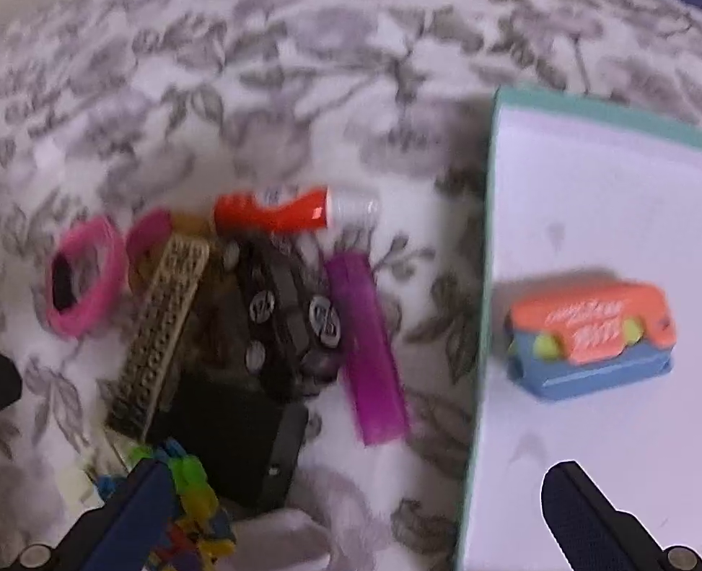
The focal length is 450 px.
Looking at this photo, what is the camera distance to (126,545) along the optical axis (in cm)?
7.3

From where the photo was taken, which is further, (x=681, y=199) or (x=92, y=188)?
(x=92, y=188)

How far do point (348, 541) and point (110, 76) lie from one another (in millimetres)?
362

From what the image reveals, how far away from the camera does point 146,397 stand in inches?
5.67

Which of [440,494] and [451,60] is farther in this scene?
[451,60]

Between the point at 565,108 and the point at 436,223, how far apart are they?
0.299ft

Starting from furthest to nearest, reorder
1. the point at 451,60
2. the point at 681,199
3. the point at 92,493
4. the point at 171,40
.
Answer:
1. the point at 171,40
2. the point at 451,60
3. the point at 681,199
4. the point at 92,493

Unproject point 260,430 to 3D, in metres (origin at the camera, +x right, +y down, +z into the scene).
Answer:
(-0.032, 0.050, 0.147)

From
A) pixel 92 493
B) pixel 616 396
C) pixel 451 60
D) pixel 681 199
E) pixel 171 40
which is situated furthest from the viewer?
pixel 171 40

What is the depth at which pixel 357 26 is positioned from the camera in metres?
0.26

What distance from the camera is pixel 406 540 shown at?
0.497 feet

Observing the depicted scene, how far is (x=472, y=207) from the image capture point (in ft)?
0.66

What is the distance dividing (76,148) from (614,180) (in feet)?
1.12

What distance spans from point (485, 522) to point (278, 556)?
80mm

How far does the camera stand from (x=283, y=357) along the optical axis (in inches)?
6.01

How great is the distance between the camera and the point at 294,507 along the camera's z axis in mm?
162

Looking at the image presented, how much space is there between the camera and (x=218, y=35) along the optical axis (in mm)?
284

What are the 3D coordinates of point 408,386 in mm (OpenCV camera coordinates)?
(23, 41, 175)

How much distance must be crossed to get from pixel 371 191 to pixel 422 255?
0.04 metres

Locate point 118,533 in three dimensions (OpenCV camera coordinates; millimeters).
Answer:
(-48, 49, 71)

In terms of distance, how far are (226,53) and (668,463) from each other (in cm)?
33.8

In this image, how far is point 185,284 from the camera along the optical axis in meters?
0.16

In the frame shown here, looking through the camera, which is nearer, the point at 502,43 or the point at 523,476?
the point at 523,476
